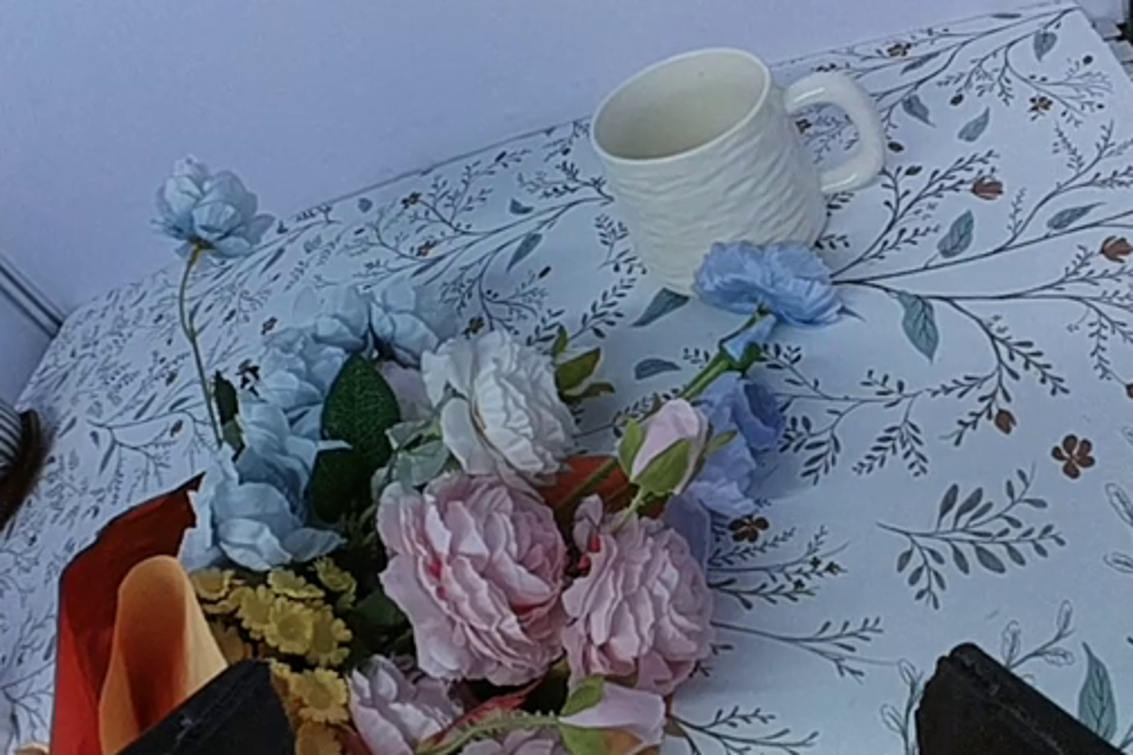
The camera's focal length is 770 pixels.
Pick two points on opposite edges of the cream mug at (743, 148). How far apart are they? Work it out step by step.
Physical size ~ 12.3 cm
Edges: (619, 199), (869, 97)
Apparent size = sqrt((869 - 619)**2 + (199 - 97)**2) = 270 px
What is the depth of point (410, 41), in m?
0.51
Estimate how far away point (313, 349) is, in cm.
33.5
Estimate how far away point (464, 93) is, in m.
0.54
